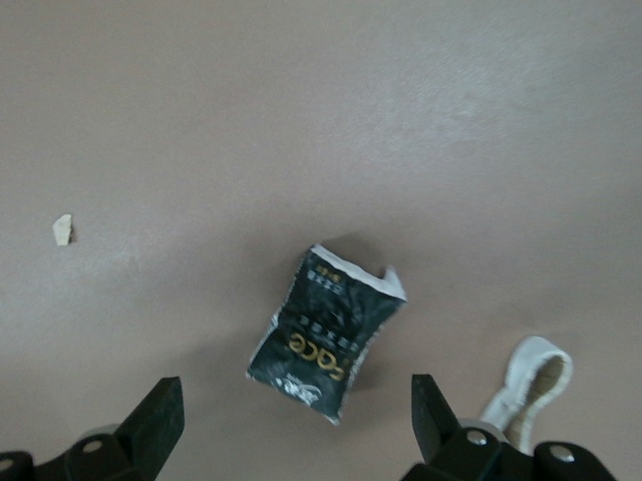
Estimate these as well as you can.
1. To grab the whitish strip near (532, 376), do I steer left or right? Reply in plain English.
To bring the tool in line with the whitish strip near (532, 376), nudge it right.
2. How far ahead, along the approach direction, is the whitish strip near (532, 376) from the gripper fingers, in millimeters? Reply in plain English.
Counting only the direction the gripper points, the whitish strip near (532, 376) is ahead of the jaw tips by 33mm.
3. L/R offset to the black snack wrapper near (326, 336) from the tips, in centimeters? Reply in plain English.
The side offset from the fingertips to the black snack wrapper near (326, 336) works out to 1.3cm to the right.
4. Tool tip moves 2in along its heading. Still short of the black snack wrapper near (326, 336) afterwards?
no
